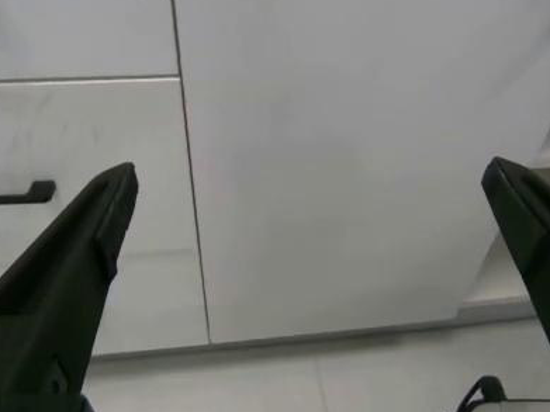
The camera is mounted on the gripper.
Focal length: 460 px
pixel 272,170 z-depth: 19 in
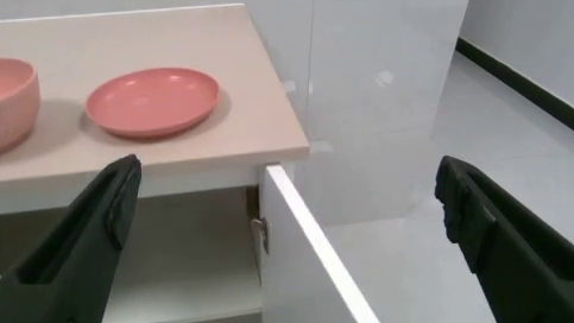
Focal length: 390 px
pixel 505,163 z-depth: 57 in
